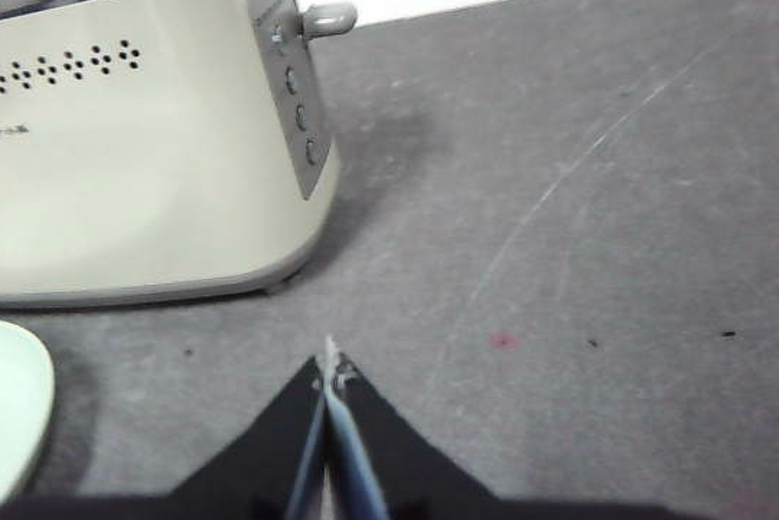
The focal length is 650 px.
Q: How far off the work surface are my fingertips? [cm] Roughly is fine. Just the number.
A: 12
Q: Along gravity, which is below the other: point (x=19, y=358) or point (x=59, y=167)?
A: point (x=19, y=358)
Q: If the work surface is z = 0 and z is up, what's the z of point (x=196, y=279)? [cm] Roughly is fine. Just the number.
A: 2
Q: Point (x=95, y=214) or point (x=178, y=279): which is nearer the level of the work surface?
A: point (x=178, y=279)
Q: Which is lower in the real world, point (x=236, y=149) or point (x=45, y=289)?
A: point (x=45, y=289)
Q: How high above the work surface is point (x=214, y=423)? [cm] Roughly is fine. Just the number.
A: 0
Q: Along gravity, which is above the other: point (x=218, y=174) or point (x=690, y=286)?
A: point (x=218, y=174)
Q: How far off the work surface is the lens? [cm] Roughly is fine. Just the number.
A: 22
